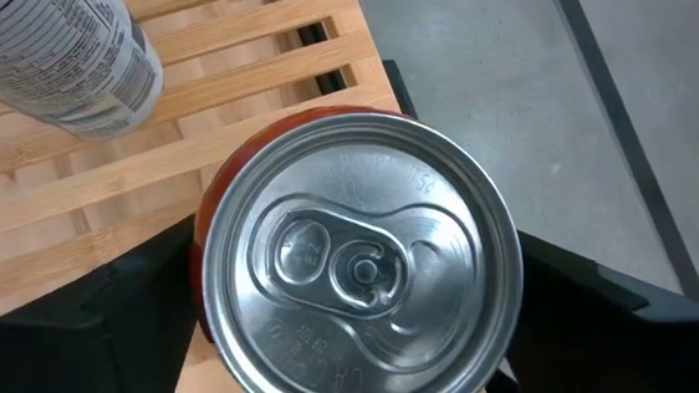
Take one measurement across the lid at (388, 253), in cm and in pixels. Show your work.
True size ≈ 5.4 cm
Edges: (207, 253), (519, 253)
Size in pixels = 519 - 207 = 312 px
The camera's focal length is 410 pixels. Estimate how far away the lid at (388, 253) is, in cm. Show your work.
Depth = focal length · true size / size in pixels = 410 · 5.4 / 312 = 7.1 cm
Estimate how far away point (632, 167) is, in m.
1.312
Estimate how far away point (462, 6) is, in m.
1.334
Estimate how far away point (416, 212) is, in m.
0.070
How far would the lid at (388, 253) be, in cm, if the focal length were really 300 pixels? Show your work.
Depth = focal length · true size / size in pixels = 300 · 5.4 / 312 = 5.2 cm
